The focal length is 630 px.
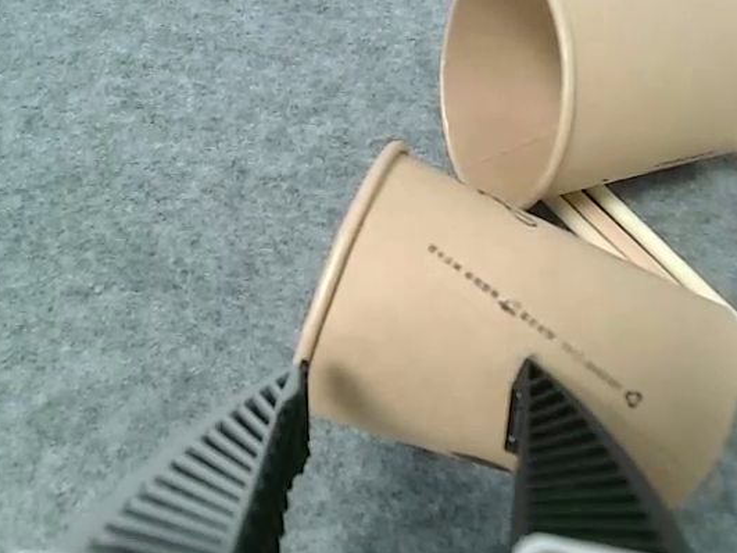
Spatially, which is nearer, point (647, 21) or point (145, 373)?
point (647, 21)

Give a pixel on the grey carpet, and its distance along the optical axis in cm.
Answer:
(82, 185), 21.9 cm

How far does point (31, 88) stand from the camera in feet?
0.799

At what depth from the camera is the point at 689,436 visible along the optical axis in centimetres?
12.4

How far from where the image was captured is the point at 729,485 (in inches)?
6.46

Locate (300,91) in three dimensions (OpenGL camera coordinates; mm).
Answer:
(-26, 71, -239)

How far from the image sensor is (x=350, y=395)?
0.131 metres

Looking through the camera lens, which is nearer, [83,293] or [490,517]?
[490,517]

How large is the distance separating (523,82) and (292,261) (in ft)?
0.314

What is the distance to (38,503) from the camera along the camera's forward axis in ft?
0.546

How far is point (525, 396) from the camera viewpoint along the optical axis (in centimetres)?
10.8

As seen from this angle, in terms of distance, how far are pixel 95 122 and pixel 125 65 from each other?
3.1cm

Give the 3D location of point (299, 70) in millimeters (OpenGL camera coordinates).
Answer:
(-27, 81, -245)

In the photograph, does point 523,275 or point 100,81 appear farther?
point 100,81

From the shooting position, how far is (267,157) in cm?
22.3

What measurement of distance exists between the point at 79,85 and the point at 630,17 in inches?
7.80

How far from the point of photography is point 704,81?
17.1 centimetres

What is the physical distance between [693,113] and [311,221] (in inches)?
4.59
